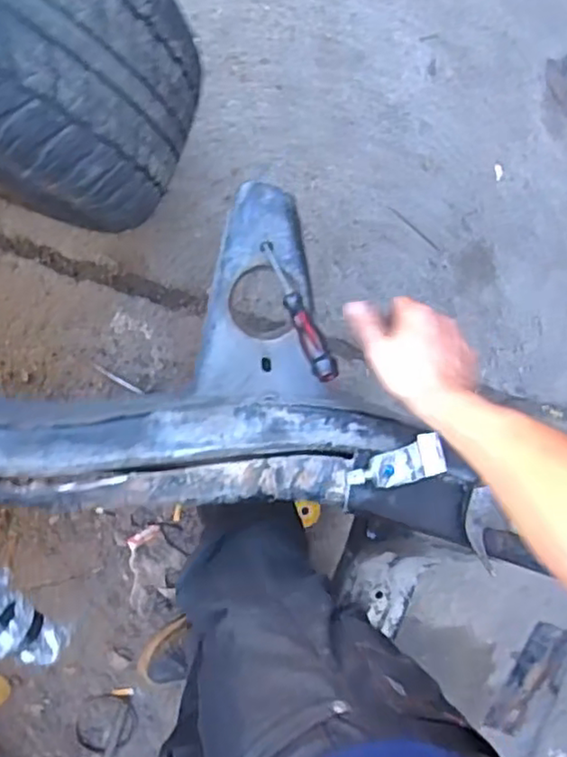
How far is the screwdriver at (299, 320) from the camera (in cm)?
69.1
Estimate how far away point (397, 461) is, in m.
0.688
